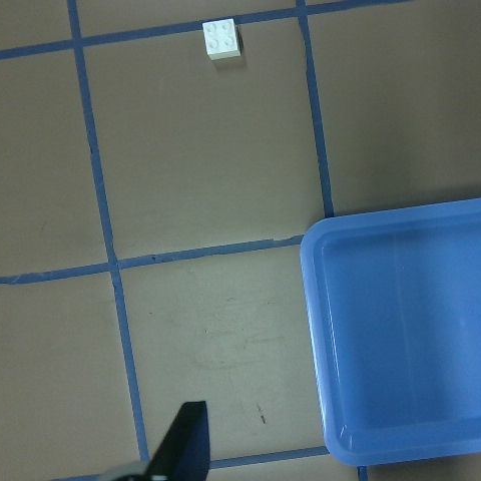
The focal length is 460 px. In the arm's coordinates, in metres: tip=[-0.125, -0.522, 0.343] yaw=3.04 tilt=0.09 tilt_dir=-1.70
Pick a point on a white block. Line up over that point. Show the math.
White block: at (221, 40)
Where the gripper would land: (324, 287)
Offset right in the image ≈ -0.101 m
Offset up in the image ≈ 0.257 m
Image right, in the arm's axes = (cos(yaw), sin(yaw)) = (cos(3.04), sin(3.04)) = (-0.995, 0.101)
Image up, in the arm's axes = (-sin(yaw), cos(yaw)) = (-0.101, -0.995)
Move = offset right × image right + offset up × image up = -0.101 × (-0.995, 0.101) + 0.257 × (-0.101, -0.995) = (0.075, -0.266) m
New position = tip + move = (-0.125, -0.522) + (0.075, -0.266) = (-0.050, -0.788) m
Distance to move = √(0.075² + (-0.266)²) = 0.276 m
Lined up before the move (within 0.02 m)? 0.276 ≥ 0.02, so no
